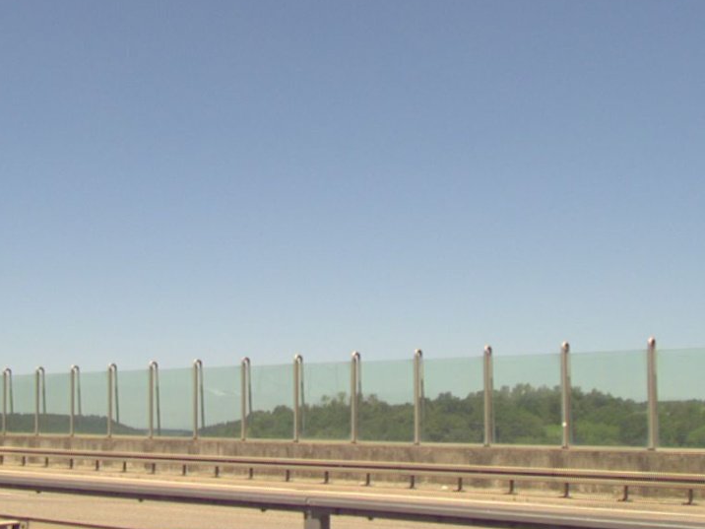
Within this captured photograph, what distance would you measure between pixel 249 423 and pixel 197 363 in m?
2.80

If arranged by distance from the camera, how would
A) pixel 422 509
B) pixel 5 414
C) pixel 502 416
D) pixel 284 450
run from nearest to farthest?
pixel 422 509
pixel 502 416
pixel 284 450
pixel 5 414

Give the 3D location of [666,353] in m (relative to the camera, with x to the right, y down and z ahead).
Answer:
(6.95, 2.00, 23.35)

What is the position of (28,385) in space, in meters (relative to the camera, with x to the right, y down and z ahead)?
(-12.08, 4.33, 35.25)

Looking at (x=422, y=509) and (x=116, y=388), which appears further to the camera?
(x=116, y=388)

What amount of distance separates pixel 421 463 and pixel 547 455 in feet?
11.1

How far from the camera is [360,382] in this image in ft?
91.7

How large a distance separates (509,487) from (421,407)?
318 cm

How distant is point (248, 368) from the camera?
98.8ft

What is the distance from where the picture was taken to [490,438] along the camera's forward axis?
997 inches

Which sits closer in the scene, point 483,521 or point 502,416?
point 483,521

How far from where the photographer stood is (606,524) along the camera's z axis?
17359 mm

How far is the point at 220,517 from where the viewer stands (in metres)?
16.9

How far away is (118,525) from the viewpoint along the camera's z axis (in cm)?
1464

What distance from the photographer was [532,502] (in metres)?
22.6

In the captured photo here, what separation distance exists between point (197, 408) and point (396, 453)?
748 cm

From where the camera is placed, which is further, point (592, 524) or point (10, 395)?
point (10, 395)

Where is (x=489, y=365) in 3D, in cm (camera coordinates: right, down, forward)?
(341, 254, 2568)

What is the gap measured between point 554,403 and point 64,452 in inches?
707

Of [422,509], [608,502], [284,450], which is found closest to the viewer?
[422,509]

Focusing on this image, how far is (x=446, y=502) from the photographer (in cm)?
2290

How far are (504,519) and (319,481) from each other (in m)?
10.8

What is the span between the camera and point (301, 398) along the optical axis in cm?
2880
